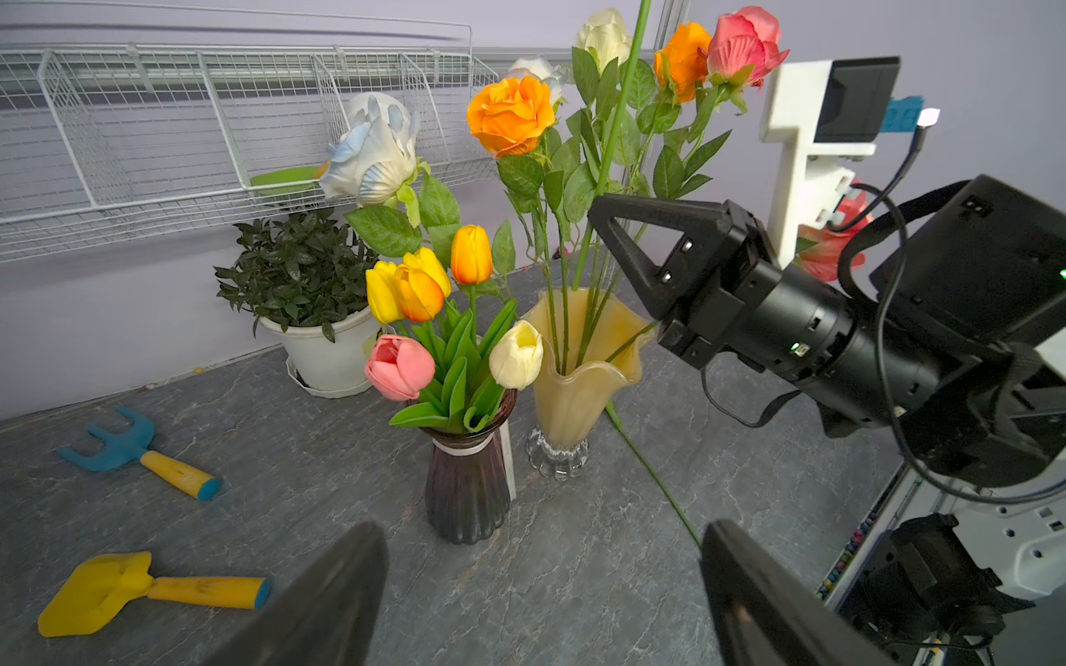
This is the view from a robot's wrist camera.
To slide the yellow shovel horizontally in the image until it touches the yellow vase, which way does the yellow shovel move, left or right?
right
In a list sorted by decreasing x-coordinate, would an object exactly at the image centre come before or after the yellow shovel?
before
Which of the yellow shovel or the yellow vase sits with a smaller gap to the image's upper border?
the yellow vase
